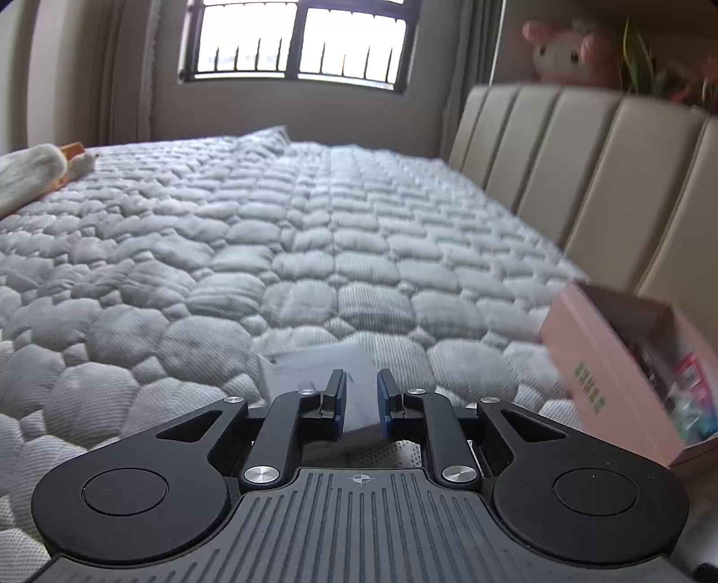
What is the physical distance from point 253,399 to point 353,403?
0.069m

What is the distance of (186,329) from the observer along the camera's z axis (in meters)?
0.237

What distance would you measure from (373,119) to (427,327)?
6.050 ft

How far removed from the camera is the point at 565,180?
522 mm

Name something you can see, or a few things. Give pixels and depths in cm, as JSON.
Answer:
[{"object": "flat grey case", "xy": [314, 363], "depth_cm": 19.8}]

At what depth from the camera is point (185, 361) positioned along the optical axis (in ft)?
0.691

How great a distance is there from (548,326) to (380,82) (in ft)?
6.358

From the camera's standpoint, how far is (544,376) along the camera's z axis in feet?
0.820

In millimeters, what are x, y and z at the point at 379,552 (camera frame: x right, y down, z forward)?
(3, 42, 43)

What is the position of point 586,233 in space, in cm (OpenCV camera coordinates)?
(38.1, -10.5, 46.6)

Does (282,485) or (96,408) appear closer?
(282,485)

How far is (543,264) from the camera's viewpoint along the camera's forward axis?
0.467 meters

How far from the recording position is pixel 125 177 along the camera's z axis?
0.571m

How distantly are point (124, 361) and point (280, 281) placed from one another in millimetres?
169

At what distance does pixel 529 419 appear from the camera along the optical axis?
0.078 meters

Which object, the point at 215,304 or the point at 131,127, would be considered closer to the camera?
the point at 215,304

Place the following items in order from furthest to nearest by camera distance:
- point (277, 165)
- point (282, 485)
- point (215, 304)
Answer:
1. point (277, 165)
2. point (215, 304)
3. point (282, 485)

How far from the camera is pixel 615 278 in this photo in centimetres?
39.6
